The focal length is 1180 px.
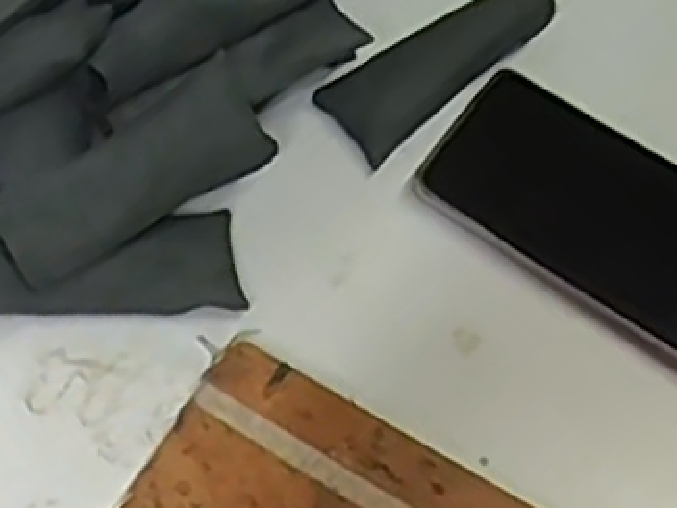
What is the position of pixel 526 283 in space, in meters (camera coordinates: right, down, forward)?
(0.074, 0.012, 0.468)

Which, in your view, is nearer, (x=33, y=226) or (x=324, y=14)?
(x=33, y=226)

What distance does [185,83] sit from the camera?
42.4 cm

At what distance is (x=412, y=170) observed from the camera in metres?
0.481

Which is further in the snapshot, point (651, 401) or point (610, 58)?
point (610, 58)

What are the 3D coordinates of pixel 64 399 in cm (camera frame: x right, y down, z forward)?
(-10.0, 5.3, 42.7)

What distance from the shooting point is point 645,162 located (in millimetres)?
486

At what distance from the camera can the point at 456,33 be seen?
0.504 metres

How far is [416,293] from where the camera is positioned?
0.462 meters

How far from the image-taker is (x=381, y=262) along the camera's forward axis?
465 millimetres

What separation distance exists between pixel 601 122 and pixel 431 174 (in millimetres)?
83

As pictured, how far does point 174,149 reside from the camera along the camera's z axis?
0.417 m

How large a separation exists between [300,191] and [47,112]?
4.07 inches

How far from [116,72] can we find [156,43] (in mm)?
19

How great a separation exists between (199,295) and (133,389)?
0.042 m

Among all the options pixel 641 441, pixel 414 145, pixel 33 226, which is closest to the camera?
pixel 33 226

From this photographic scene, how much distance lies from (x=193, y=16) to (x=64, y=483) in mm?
170

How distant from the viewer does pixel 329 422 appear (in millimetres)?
418

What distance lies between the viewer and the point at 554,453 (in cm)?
43.6

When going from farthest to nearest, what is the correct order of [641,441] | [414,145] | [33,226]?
[414,145]
[641,441]
[33,226]

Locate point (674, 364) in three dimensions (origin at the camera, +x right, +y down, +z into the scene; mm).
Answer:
(126, 42, 450)
